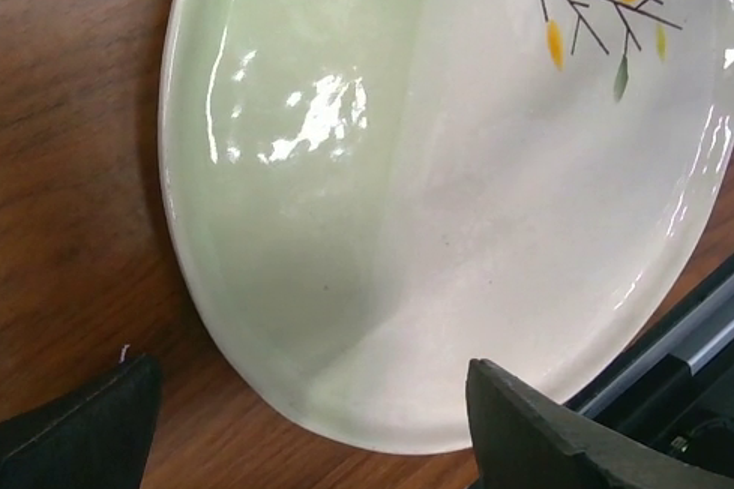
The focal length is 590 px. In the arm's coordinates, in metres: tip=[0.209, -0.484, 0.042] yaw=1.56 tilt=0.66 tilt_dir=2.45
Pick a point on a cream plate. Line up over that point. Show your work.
Cream plate: at (449, 126)
Where the gripper would land: (285, 341)
Offset right in the image ≈ 0.049 m
Offset up in the image ≈ 0.057 m
Image right, in the arm's axes = (cos(yaw), sin(yaw)) = (cos(1.56), sin(1.56)) = (0.011, 1.000)
Image up, in the arm's axes = (-sin(yaw), cos(yaw)) = (-1.000, 0.011)
Move = offset right × image right + offset up × image up = 0.049 × (0.011, 1.000) + 0.057 × (-1.000, 0.011) = (-0.056, 0.050) m
Target = tip + move = (0.209, -0.484) + (-0.056, 0.050) = (0.153, -0.434) m
Length of the move = √((-0.056)² + 0.050²) = 0.075 m
Lined up before the move (within 0.02 m)? 0.075 ≥ 0.02, so no
